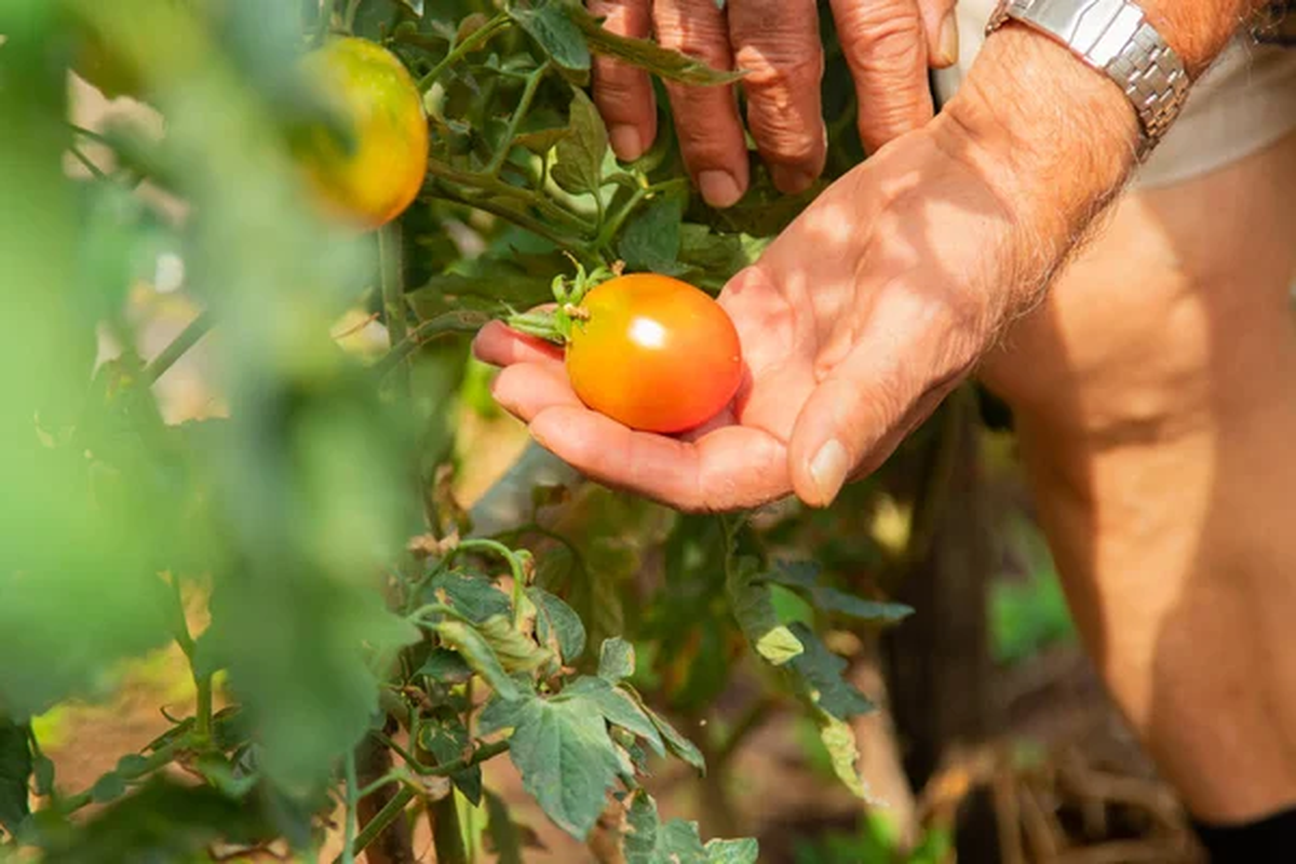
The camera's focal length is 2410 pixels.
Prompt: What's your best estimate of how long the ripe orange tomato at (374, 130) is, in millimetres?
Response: 56 millimetres

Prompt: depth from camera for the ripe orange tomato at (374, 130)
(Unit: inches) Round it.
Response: 28 inches

